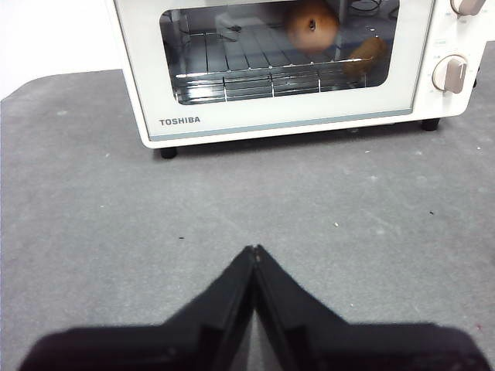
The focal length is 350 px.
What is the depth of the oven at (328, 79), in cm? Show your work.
Physical size ≈ 35.6 cm
Opposite edges: (125, 79), (476, 79)
Size in the image = 476 − 125 = 351 px
Distance = focal length × physical size ÷ size in the image = 350 × 35.6 ÷ 351 = 35.5 cm
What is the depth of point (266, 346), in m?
0.099
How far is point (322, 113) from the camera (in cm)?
38.4
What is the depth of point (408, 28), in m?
0.338
